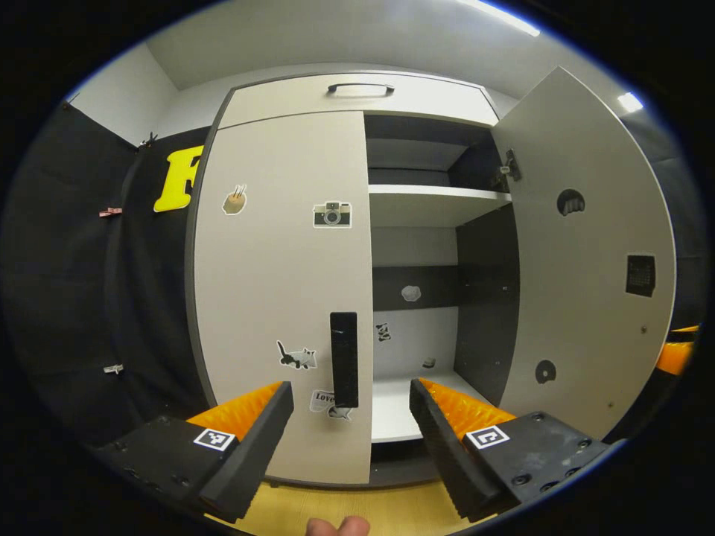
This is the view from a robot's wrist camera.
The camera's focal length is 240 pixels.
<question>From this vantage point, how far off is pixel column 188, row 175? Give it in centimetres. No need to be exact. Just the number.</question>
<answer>66</answer>
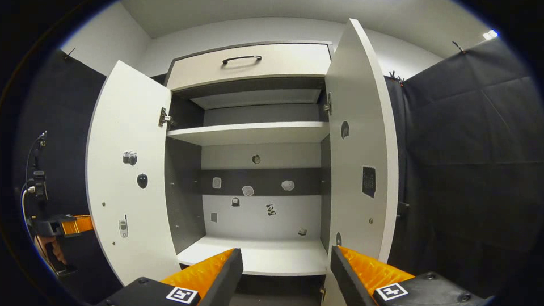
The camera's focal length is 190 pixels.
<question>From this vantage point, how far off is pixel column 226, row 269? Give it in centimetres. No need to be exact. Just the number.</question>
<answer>10</answer>
